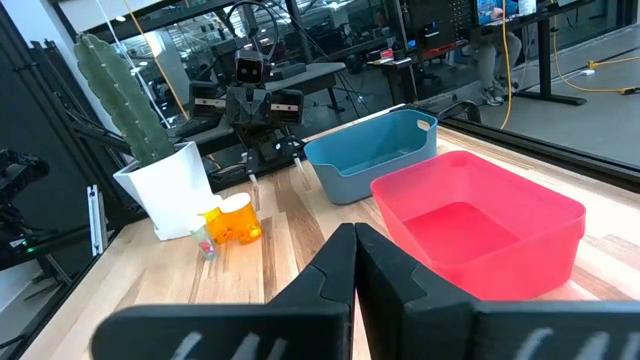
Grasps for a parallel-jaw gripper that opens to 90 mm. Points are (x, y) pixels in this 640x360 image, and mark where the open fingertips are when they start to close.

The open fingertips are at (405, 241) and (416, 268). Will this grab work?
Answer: No

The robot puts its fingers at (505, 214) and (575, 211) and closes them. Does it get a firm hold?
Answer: Yes

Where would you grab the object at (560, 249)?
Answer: [[377, 242], [415, 228]]

